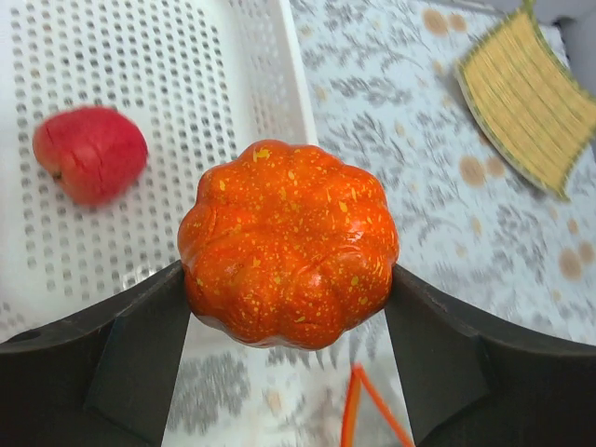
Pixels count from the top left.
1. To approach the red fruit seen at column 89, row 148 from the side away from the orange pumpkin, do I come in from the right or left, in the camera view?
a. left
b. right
a
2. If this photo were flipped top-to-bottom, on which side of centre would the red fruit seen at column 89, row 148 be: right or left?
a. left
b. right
a
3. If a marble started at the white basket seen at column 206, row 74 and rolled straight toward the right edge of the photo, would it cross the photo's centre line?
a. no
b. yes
b
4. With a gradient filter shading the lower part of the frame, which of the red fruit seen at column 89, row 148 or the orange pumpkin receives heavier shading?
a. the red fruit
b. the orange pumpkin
b
